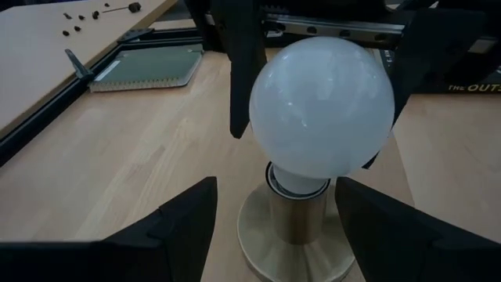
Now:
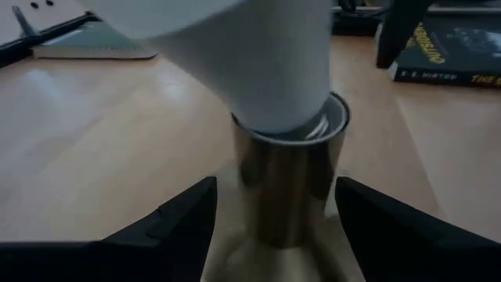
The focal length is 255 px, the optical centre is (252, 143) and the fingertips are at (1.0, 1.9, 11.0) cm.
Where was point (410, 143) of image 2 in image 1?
[398, 154]
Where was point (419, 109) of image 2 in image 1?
[406, 123]
